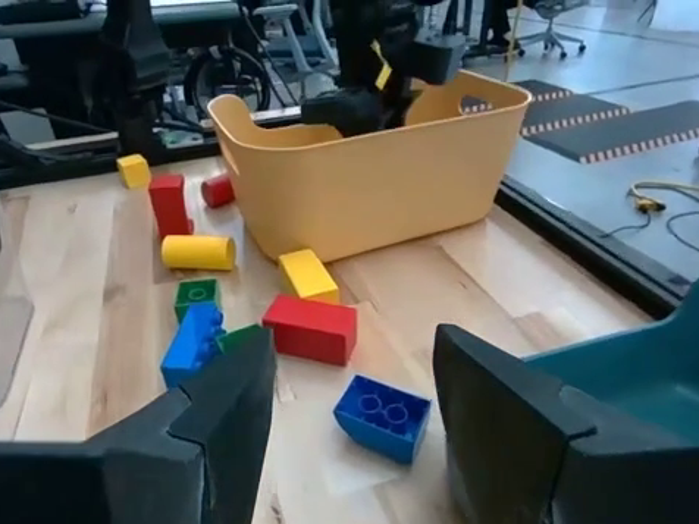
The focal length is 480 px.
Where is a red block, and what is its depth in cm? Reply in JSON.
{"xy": [312, 325], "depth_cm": 31.8}
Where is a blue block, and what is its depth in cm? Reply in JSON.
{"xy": [381, 413], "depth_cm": 27.1}
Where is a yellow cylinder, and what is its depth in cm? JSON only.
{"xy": [191, 251], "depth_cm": 42.1}
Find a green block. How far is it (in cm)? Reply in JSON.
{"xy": [198, 291], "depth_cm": 37.1}
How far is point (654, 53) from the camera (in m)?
4.457
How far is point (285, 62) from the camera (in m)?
3.067
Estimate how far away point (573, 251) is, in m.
0.415
